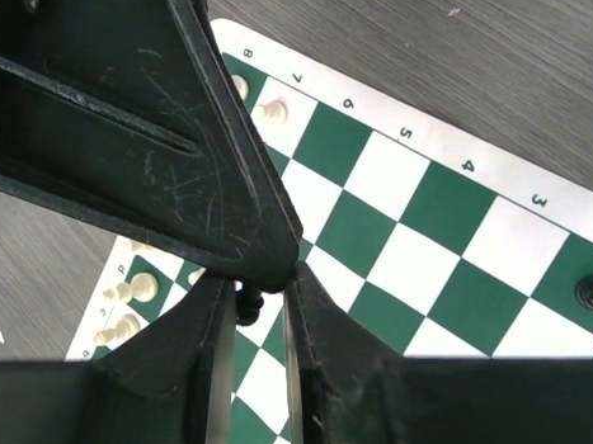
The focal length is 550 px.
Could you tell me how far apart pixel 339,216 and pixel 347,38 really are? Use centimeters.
10.0 cm.
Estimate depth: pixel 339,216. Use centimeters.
31.4 cm.
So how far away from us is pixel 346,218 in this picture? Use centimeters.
31.2 cm.
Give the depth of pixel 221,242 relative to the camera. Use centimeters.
12.5 cm.
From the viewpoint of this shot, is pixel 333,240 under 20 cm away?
No.
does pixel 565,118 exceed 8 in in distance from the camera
Yes.
